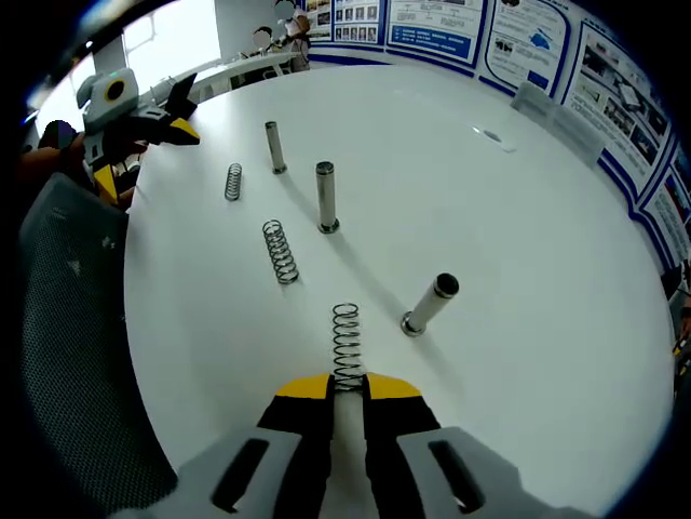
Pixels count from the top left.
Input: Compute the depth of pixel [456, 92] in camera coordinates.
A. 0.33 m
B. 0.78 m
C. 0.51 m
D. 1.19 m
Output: C
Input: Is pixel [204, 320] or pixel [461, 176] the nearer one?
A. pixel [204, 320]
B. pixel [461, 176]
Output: A
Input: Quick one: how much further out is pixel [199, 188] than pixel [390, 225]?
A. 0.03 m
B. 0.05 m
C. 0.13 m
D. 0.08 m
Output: A
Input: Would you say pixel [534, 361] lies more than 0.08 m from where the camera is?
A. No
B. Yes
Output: B
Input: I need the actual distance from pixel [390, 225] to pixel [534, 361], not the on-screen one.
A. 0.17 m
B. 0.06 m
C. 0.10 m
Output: A
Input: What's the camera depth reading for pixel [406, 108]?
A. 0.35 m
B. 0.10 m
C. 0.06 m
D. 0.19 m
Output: A
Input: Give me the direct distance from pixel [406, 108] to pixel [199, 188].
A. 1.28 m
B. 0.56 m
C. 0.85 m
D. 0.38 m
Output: D
